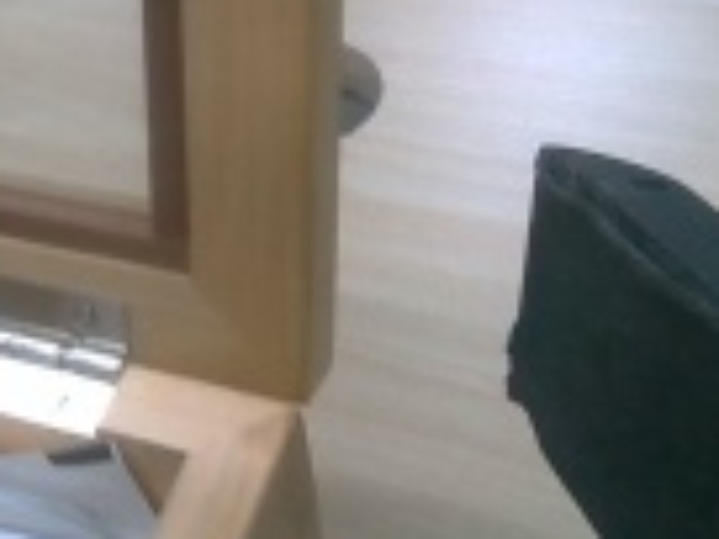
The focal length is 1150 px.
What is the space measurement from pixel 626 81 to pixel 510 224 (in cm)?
6.3

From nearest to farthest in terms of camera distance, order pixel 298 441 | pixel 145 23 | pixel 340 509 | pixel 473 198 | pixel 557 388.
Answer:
pixel 557 388
pixel 145 23
pixel 298 441
pixel 340 509
pixel 473 198

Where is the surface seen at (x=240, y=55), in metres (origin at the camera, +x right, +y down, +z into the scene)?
(-0.015, -0.027, 0.143)

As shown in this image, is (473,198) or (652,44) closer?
(473,198)

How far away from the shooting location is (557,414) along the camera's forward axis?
100 millimetres

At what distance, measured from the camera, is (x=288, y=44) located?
0.141 metres

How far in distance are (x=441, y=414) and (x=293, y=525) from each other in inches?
3.41

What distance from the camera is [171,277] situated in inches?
6.43

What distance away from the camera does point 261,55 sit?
0.143 m

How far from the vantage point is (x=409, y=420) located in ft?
0.834

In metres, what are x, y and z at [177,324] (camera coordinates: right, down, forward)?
(-0.027, 0.008, 0.167)

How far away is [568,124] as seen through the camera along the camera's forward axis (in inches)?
12.31

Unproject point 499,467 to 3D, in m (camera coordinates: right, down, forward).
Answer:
(0.027, 0.039, 0.246)

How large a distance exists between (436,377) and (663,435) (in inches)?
6.93

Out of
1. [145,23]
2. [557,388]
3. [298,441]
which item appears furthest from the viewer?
[298,441]

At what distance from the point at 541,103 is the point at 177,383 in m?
0.179

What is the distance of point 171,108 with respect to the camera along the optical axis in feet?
0.497

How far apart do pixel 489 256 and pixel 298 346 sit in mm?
126

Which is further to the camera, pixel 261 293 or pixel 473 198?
pixel 473 198

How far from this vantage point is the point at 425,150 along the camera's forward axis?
0.309 m

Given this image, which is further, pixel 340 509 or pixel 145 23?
pixel 340 509

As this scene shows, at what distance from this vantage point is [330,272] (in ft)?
0.550

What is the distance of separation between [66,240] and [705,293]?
108mm
